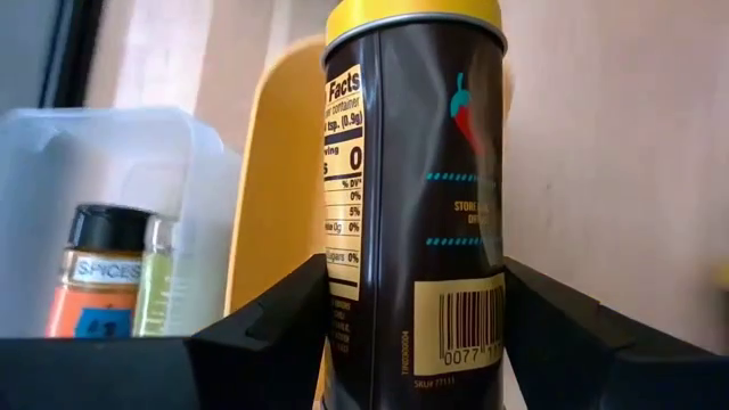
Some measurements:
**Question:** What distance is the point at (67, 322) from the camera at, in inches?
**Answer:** Maybe 7.2in.

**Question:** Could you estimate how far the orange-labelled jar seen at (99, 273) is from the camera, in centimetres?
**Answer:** Depth: 18.9cm.

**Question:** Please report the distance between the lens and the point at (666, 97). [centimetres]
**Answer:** Roughly 17.2cm from the viewpoint.

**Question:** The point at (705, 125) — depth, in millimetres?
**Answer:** Roughly 166mm from the viewpoint.

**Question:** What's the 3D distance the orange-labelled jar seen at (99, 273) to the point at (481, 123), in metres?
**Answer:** 0.203m or so.

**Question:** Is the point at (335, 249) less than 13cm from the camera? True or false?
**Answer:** True

